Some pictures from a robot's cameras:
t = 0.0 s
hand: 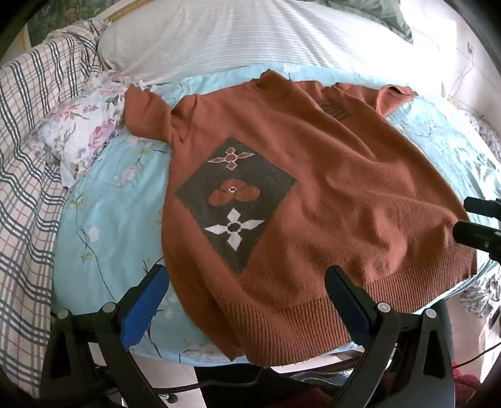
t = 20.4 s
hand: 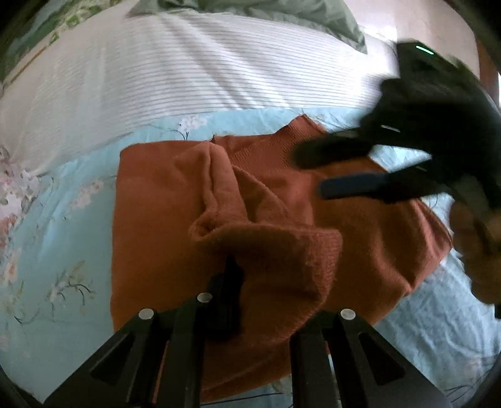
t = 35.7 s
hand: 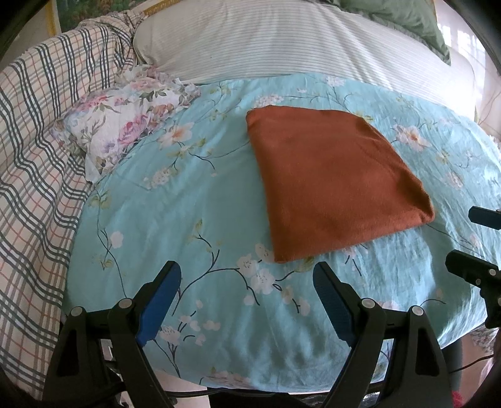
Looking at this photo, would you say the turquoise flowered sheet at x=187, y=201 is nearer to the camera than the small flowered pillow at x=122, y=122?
Yep.
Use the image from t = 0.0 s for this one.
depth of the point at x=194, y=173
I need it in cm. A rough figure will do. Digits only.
30
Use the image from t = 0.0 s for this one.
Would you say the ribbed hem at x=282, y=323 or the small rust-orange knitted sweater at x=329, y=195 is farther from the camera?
small rust-orange knitted sweater
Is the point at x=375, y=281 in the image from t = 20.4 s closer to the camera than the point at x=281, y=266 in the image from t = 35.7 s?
Yep.
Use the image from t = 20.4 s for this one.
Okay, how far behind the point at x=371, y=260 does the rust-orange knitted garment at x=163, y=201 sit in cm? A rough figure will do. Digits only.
5
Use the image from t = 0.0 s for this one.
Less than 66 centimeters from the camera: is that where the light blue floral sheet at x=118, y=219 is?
Yep.
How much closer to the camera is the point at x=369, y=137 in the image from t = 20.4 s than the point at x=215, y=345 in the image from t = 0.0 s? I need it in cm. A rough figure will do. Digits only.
7
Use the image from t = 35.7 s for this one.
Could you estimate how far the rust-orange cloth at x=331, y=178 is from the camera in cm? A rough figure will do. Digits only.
23
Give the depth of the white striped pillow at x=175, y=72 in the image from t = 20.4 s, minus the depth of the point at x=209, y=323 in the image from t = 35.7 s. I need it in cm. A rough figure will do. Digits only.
12
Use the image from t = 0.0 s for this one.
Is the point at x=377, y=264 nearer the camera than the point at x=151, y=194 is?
Yep.
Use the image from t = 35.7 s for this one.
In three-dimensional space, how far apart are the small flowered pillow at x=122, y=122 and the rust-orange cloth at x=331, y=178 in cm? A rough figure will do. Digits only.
49
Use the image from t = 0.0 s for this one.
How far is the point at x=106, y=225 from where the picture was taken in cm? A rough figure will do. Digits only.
26
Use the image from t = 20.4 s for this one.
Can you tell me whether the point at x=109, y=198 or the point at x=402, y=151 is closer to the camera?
point at x=109, y=198
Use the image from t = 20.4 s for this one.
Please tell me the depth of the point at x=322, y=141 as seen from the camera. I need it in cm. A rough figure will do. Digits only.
11
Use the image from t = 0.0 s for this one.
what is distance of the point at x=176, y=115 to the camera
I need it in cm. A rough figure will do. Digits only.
40
